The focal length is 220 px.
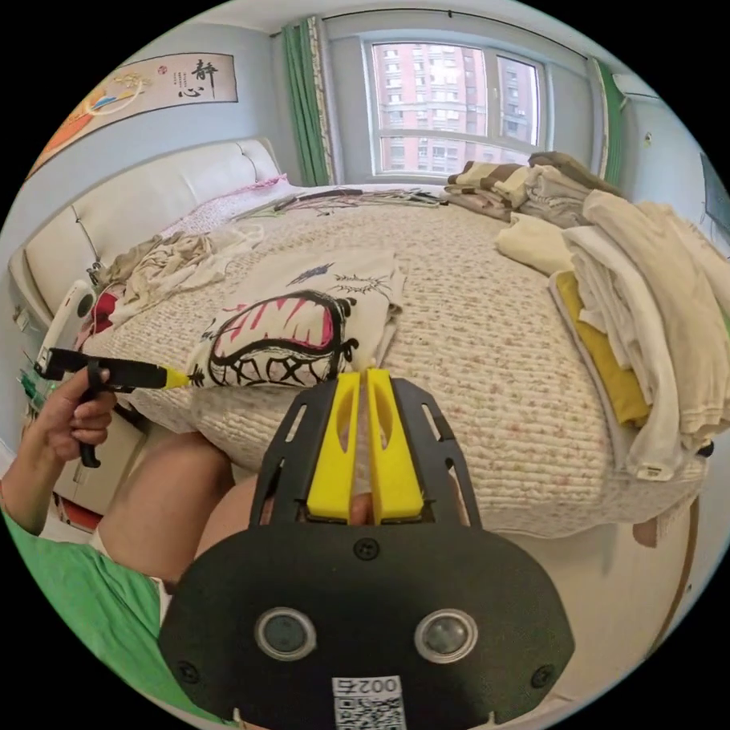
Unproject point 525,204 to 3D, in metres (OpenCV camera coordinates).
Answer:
(0.682, -0.698, 0.680)

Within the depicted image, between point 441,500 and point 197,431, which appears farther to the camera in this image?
point 197,431

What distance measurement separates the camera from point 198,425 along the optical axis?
311mm

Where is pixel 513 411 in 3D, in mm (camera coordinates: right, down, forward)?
(171, 51, 223)

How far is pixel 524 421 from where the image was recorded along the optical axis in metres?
0.212

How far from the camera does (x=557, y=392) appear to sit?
8.80 inches

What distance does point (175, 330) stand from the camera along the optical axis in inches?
16.05

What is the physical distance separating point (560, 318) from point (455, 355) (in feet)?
0.853

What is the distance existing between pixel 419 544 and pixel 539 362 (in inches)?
12.53

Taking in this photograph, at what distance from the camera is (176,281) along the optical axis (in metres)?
0.481

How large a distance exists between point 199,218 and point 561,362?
190.2 centimetres

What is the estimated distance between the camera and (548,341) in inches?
11.06

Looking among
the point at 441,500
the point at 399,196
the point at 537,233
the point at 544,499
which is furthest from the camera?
the point at 399,196

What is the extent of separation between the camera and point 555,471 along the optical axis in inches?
7.17

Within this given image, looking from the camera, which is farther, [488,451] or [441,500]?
[488,451]

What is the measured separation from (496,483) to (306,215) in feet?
4.137

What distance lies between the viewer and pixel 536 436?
0.658 ft

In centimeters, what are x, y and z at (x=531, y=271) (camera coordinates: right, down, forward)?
(40.3, -23.2, 43.5)

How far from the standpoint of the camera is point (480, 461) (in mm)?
207

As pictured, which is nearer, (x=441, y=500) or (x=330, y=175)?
(x=441, y=500)

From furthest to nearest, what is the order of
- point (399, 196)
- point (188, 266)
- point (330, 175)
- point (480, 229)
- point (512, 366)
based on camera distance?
point (330, 175)
point (399, 196)
point (480, 229)
point (188, 266)
point (512, 366)

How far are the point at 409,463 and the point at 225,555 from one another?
2.45 inches

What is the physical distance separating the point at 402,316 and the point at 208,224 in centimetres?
161.1
